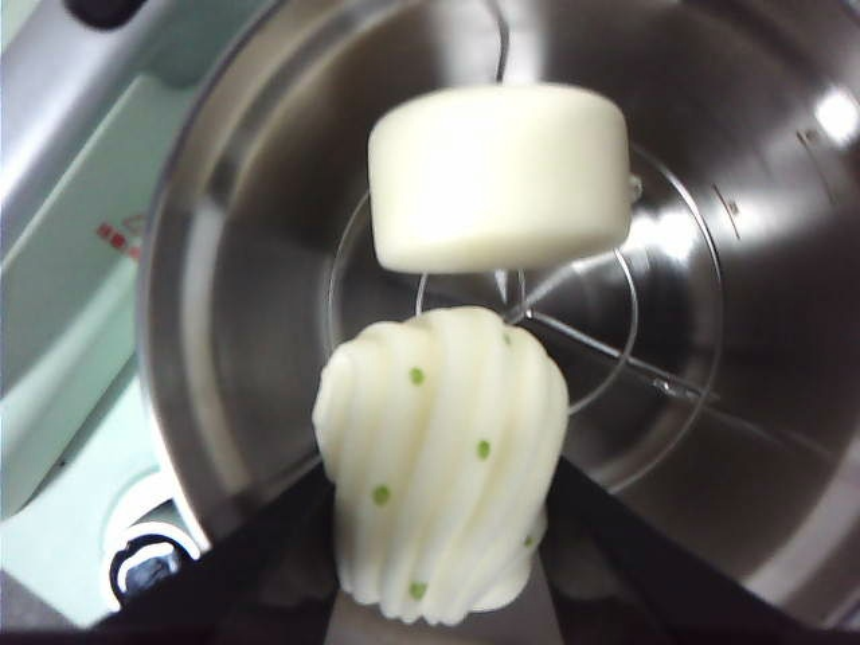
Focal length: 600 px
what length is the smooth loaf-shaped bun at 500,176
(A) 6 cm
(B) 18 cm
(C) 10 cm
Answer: (A) 6 cm
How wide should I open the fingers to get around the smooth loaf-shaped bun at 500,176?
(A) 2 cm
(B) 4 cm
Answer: (B) 4 cm
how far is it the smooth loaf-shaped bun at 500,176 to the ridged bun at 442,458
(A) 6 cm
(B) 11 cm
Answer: (A) 6 cm
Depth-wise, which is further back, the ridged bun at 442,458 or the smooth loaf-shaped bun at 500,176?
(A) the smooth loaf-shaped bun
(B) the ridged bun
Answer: (A) the smooth loaf-shaped bun
